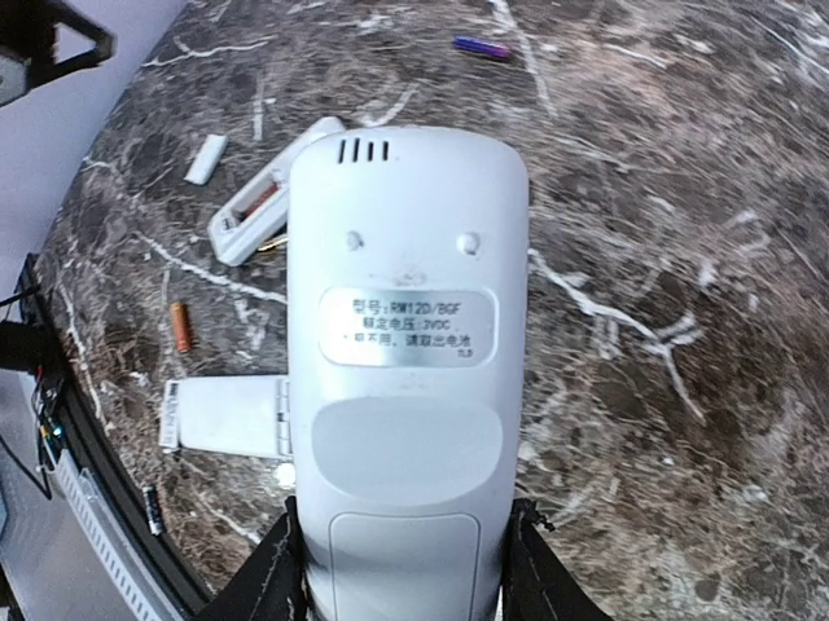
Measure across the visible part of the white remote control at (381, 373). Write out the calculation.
Real span ≈ 4.1 cm
Edges: (289, 373), (522, 373)
Span in the image = 522 − 289 = 233 px
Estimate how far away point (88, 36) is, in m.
0.19
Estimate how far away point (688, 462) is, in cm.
18.5
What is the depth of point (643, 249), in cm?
21.5
